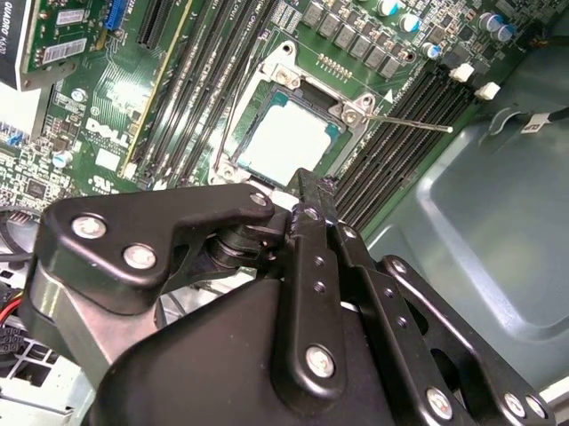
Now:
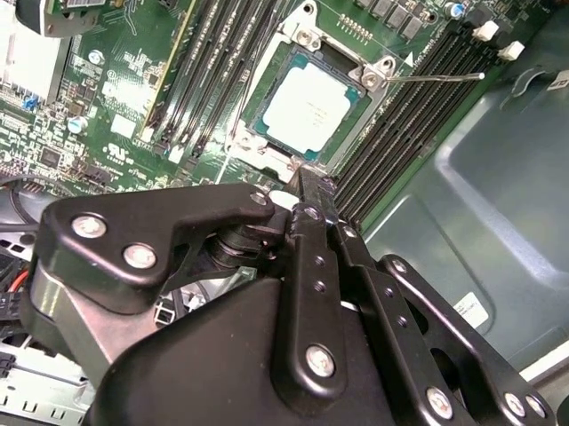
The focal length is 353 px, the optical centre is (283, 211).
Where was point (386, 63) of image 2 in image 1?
[366, 100]
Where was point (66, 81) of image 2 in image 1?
[50, 117]
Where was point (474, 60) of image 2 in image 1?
[452, 98]
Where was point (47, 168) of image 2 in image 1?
[34, 199]
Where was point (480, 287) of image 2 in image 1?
hidden
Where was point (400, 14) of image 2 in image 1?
[378, 55]
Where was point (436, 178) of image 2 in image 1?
[417, 209]
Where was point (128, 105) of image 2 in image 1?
[112, 139]
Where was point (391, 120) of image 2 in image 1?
[372, 153]
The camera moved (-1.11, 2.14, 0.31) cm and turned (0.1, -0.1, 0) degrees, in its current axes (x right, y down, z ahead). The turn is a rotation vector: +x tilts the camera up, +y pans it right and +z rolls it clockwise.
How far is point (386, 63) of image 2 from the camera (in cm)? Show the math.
Same point in image 1: (366, 100)
Lens distortion: small
With the camera's turn undone = (366, 100) rotated by (-0.1, 0.1, 0) degrees = (367, 101)
Disparity in y = 101 − 63 = 38 px
Pixels from centre = 101 − 211 = -110 px
Depth = (focal length × move down − pixels from centre × move ahead) ÷ disparity = (353 × 2.14 − (-110) × 0.31) ÷ 38 = (755.42 − (-34.1)) ÷ 38 = 789.52 ÷ 38 = 20.8 cm
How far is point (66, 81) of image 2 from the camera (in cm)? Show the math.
Same point in image 1: (50, 117)
Lens distortion: small
With the camera's turn undone = (50, 117) rotated by (-0.1, 0.1, 0) degrees = (51, 118)
Disparity in y = 118 − 81 = 37 px
Pixels from centre = 118 − 211 = -93 px
Depth = (focal length × move down − pixels from centre × move ahead) ÷ disparity = (353 × 2.14 − (-93) × 0.31) ÷ 37 = (755.42 − (-28.83)) ÷ 37 = 784.25 ÷ 37 = 21.2 cm
